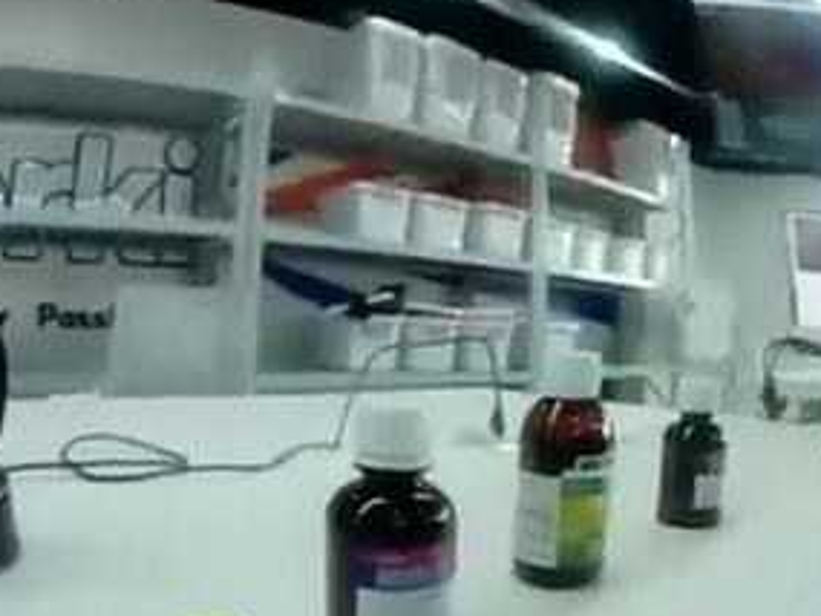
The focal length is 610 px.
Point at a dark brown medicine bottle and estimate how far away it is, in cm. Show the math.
Pixel: (390, 525)
Endpoints: (329, 542), (453, 542)
Size in the image = 453 − 329 = 124 px
Actual size ≈ 4.3 cm
Depth = focal length × actual size ÷ size in the image = 610 × 4.3 ÷ 124 = 21.2 cm
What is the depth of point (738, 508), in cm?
41.4
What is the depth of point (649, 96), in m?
3.613
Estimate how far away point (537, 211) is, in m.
2.818
